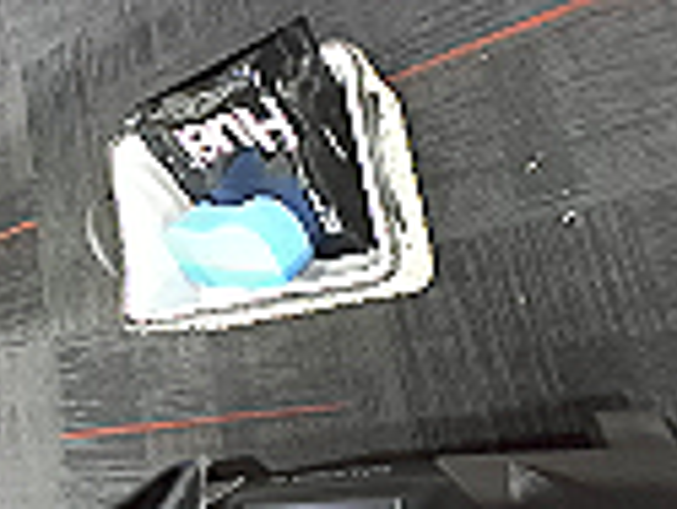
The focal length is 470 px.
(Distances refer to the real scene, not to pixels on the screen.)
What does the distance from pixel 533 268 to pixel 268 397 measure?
16.65 inches

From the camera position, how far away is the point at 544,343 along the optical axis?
0.605m

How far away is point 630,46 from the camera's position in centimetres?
59.8

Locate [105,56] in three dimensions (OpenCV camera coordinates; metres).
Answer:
(-0.468, -0.398, 0.905)

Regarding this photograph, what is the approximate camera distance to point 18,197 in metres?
0.972

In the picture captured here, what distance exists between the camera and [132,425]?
2.680 ft

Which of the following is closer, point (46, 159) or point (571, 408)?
point (571, 408)

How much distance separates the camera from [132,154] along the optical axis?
66.5 centimetres

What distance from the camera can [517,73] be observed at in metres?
0.641

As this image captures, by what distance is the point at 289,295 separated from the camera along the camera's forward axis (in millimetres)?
548

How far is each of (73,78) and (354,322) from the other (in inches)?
30.68

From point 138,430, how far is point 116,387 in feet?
0.299

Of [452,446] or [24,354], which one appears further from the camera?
[24,354]

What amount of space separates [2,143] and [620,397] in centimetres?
124.2

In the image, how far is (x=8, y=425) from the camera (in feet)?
3.063

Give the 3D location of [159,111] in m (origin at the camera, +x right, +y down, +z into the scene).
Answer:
(-0.222, -0.178, 0.566)

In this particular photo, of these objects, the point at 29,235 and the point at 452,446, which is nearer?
the point at 452,446

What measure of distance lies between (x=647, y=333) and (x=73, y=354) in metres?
0.930

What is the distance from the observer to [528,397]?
0.608m

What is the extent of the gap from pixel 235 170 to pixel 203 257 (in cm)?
14.0

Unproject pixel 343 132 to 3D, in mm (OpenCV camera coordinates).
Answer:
(5, -146, 571)
